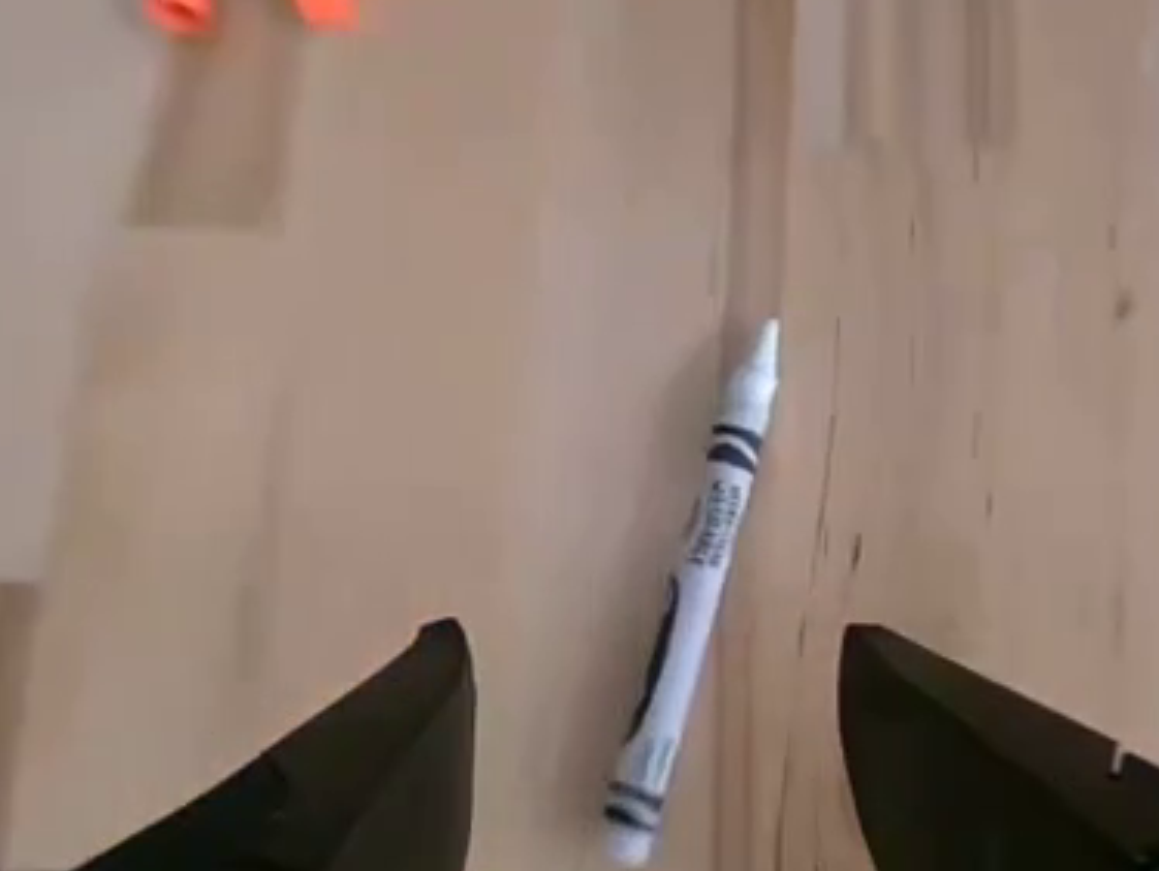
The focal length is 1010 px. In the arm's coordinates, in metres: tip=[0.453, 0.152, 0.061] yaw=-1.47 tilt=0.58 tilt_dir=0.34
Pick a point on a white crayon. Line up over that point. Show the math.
White crayon: at (695, 587)
Where the gripper would land: (693, 676)
Error right in the image: about 0.001 m
Error up in the image: about 0.014 m
Image right, in the arm's axes = (cos(yaw), sin(yaw)) = (cos(-1.47), sin(-1.47)) = (0.101, -0.995)
Image up, in the arm's axes = (-sin(yaw), cos(yaw)) = (0.995, 0.101)
Move = error right * image right + error up * image up = 0.001 * (0.101, -0.995) + 0.014 * (0.995, 0.101) = (0.014, 0.000) m
New position = tip + move = (0.453, 0.152) + (0.014, 0.000) = (0.467, 0.152) m
Distance to move = sqrt(0.014^2 + 0.000^2) = 0.014 m
Lined up before moving (within 0.02 m)? 0.014 < 0.02, so yes
